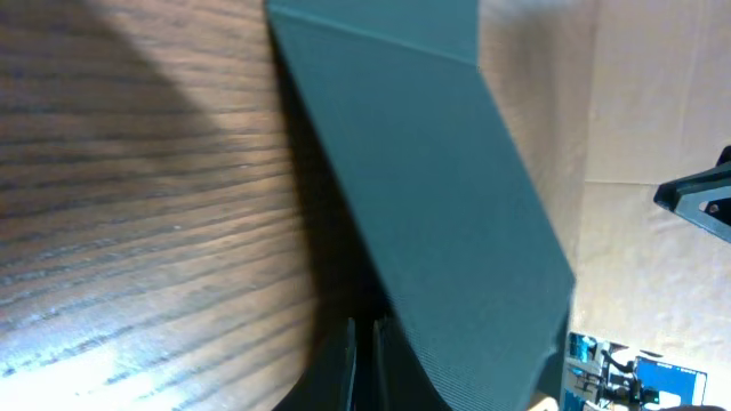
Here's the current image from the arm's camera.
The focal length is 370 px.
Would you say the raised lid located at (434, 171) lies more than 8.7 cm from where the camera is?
yes

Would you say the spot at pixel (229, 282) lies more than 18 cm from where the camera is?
no

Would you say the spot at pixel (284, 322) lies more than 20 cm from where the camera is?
no

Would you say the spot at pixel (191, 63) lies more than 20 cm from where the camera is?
no

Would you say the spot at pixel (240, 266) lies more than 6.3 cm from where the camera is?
yes

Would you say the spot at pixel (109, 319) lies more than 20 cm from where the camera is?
no

